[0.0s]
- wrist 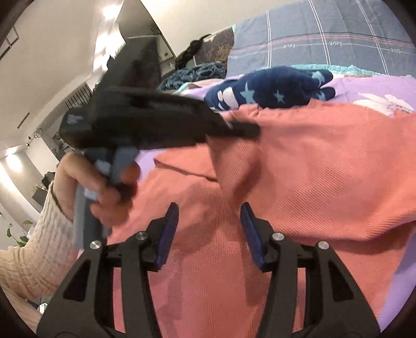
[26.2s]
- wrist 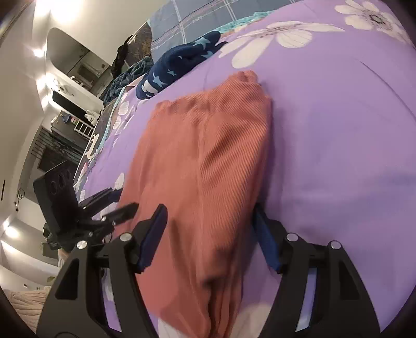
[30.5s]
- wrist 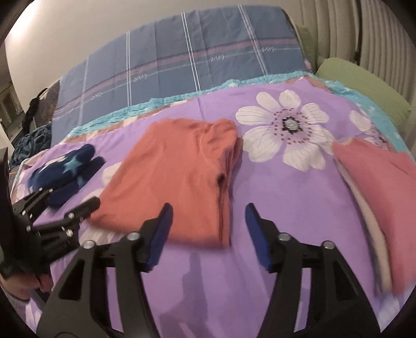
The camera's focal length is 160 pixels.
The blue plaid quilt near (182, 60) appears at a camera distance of 61.3 centimetres.
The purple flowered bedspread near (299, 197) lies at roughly 18.2 centimetres from the camera.
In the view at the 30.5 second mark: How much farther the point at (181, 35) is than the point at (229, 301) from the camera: 48.5 centimetres.
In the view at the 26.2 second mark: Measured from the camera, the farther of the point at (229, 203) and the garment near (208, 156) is the garment near (208, 156).
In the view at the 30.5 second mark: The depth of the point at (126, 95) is 61.4 centimetres.
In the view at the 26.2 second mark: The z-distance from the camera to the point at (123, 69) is 118.5 centimetres.
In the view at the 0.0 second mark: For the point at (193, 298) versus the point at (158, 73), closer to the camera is the point at (193, 298).
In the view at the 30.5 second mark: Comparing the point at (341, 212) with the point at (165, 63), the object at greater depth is the point at (165, 63).
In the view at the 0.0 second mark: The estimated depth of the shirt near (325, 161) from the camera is 13.4 centimetres.
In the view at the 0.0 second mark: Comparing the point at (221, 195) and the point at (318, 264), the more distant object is the point at (221, 195).
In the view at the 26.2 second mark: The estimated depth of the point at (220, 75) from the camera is 20.5 centimetres.
